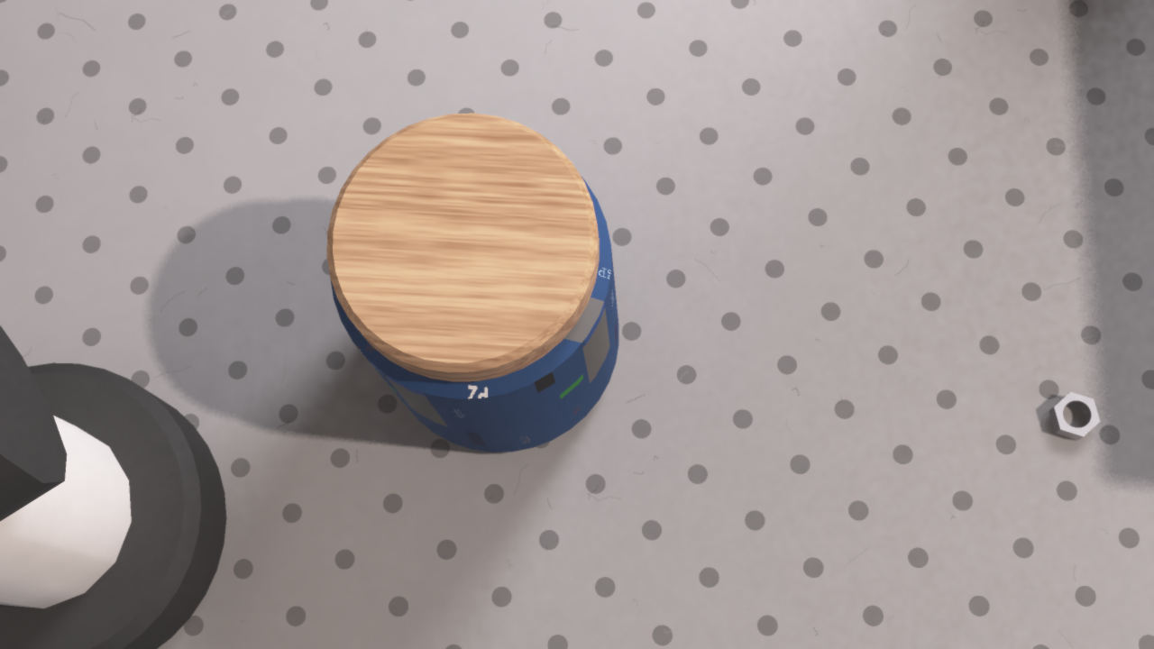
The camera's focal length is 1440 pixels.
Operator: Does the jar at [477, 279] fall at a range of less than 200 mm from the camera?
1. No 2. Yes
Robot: 1. No
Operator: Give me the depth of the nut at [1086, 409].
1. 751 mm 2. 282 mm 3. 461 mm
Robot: 3. 461 mm
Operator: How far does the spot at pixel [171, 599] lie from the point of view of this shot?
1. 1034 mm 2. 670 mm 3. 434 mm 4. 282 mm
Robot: 3. 434 mm
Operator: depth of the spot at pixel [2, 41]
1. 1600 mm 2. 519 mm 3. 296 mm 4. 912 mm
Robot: 2. 519 mm
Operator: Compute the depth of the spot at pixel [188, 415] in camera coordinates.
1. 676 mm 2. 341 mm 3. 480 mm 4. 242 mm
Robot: 3. 480 mm
